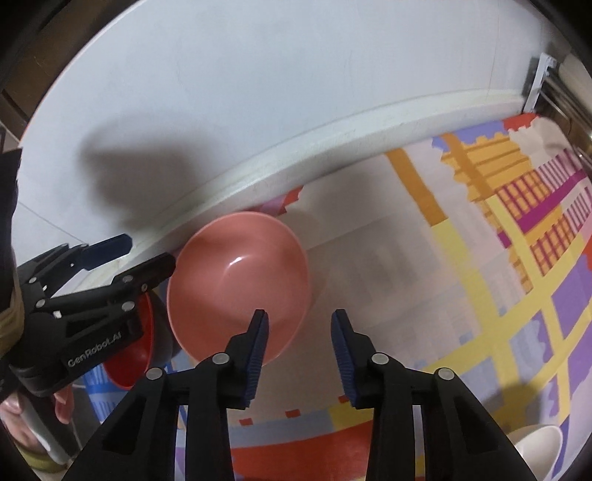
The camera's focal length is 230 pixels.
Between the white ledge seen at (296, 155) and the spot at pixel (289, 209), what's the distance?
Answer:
roughly 5.4 cm
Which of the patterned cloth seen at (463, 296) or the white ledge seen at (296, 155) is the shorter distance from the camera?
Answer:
The patterned cloth, I think.
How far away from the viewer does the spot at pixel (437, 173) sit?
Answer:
Approximately 20.4 cm.
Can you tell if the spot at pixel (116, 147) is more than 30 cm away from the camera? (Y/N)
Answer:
N
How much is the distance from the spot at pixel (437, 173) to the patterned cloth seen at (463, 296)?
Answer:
About 13.2 cm.
